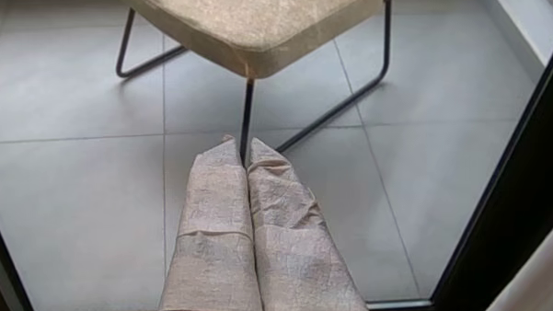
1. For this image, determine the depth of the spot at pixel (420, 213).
1.36 meters.
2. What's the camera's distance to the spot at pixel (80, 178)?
1.37 meters.
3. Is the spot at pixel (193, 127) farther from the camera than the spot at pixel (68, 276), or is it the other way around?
The spot at pixel (193, 127).
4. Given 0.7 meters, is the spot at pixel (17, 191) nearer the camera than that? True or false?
False.
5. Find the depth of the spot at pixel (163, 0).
1.32 meters.
